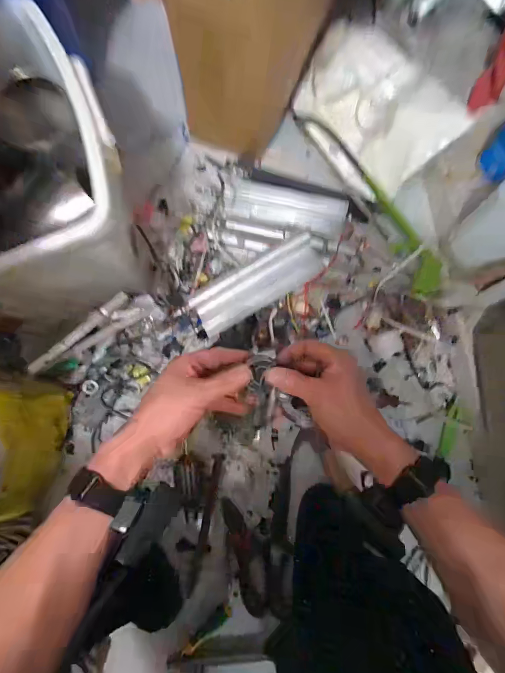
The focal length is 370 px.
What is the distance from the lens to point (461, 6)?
0.753 m

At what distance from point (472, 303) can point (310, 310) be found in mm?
285

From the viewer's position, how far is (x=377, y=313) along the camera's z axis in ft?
2.413

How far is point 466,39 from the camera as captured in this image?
783 millimetres

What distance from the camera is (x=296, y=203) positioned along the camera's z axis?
80.0 cm

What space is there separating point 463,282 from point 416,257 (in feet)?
0.322

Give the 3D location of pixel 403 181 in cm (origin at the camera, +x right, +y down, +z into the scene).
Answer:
(31.2, -32.0, 77.3)

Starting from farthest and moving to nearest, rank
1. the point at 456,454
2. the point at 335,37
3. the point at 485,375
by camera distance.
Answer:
the point at 335,37, the point at 456,454, the point at 485,375

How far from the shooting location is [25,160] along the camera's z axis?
0.549 metres

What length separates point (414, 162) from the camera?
746mm

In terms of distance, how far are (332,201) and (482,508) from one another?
2.146 ft

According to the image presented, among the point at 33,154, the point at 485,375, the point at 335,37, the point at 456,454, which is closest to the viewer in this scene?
the point at 33,154

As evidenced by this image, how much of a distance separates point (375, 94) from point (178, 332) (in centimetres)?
64.8

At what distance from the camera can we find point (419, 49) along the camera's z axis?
2.683 feet

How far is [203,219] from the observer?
2.415ft

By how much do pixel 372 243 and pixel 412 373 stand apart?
0.268 metres

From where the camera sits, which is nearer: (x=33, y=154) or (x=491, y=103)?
(x=33, y=154)

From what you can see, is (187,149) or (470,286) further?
(187,149)

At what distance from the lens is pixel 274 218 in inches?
31.42

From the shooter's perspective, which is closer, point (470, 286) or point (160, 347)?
point (470, 286)

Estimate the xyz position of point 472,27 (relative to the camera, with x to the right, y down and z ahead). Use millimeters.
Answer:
(451, -634, 767)

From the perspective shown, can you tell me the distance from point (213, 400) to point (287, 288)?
40.6cm

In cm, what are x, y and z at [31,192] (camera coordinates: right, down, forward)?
(-33.7, -22.0, 57.0)
